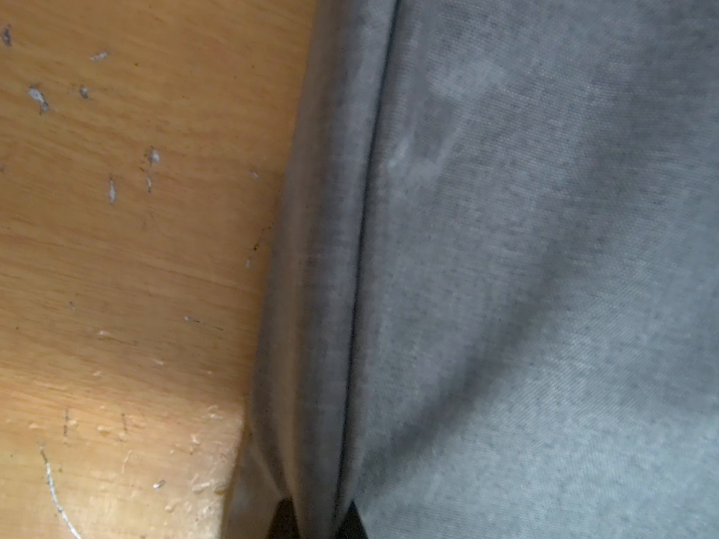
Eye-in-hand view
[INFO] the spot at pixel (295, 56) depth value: 0.132 m.
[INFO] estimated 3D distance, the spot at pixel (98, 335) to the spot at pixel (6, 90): 0.074 m.
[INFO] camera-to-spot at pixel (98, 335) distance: 0.114 m.
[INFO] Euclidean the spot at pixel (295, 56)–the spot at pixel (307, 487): 0.122 m.
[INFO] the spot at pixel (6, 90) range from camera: 0.105 m.
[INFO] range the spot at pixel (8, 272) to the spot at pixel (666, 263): 0.175 m.
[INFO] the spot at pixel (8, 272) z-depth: 0.105 m.
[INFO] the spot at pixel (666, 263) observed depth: 0.099 m.
